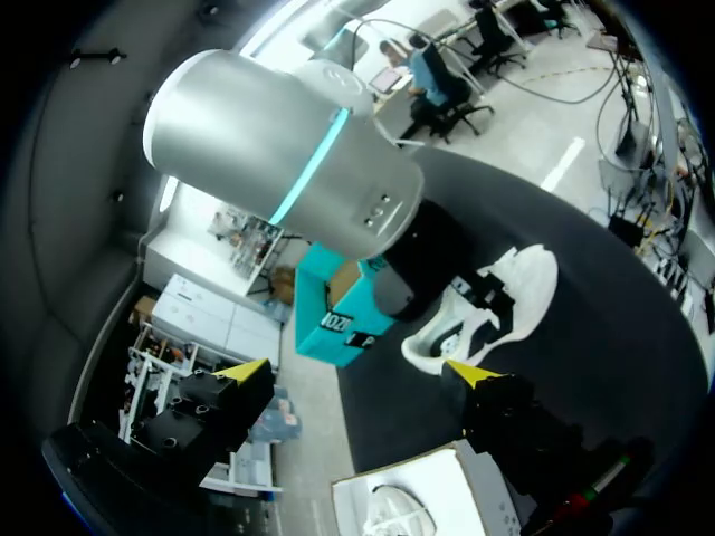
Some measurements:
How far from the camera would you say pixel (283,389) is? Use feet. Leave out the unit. 7.9
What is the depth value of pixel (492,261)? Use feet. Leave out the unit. 1.4
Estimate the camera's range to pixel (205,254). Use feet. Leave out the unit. 10.6
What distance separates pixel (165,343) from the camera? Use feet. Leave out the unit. 7.0
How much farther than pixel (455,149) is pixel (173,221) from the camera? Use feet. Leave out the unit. 3.3
